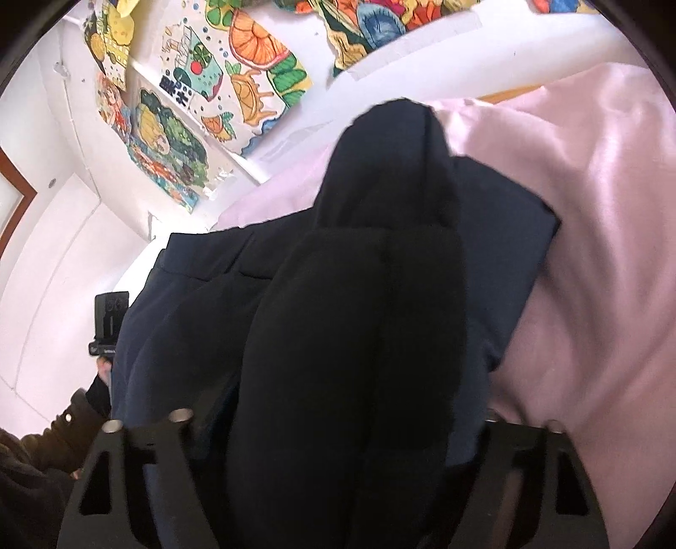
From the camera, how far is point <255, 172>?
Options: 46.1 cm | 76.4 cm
46.1 cm
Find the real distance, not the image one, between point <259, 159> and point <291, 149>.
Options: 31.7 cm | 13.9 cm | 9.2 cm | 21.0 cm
9.2 cm
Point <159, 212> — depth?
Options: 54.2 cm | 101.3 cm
101.3 cm
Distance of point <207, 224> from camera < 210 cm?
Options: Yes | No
Yes
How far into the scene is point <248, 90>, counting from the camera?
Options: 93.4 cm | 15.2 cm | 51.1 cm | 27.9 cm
27.9 cm
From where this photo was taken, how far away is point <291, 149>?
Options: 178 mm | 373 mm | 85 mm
373 mm
